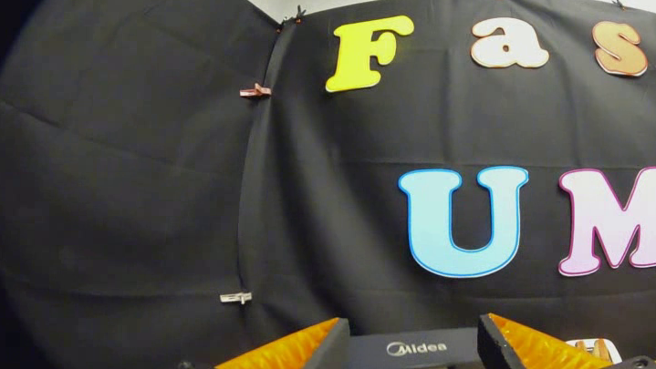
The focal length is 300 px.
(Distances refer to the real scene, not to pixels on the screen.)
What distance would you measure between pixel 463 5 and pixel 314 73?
57.9 cm

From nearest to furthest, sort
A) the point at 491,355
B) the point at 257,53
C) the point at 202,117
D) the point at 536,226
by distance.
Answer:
1. the point at 491,355
2. the point at 536,226
3. the point at 202,117
4. the point at 257,53

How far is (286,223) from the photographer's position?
2.860 feet

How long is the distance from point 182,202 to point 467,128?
31.14 inches

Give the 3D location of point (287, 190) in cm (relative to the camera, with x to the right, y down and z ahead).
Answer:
(-12.4, 2.2, 88.7)

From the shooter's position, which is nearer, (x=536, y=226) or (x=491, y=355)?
(x=491, y=355)

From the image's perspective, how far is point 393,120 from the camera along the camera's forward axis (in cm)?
78.4

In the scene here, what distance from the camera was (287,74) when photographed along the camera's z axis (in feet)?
3.23

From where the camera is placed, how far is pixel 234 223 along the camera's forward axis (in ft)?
2.85

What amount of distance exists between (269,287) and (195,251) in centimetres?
25.3

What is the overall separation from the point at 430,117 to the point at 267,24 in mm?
799

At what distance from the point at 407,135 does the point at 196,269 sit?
0.72m

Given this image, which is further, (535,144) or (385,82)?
(385,82)

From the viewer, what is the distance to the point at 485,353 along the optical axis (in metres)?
0.10

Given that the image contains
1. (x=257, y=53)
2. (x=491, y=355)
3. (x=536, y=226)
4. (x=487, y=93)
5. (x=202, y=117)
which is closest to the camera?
(x=491, y=355)

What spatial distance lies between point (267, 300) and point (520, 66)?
1077mm

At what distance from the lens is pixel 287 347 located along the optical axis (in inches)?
4.37

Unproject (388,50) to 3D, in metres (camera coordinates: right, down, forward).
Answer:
(0.164, -0.487, 0.828)

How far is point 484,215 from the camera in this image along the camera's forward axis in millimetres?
620

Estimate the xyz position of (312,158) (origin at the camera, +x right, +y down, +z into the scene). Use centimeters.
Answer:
(-4.8, -8.8, 86.2)

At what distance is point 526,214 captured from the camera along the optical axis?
0.57 m

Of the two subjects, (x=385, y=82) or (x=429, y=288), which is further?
(x=385, y=82)

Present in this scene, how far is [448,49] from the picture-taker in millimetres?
736
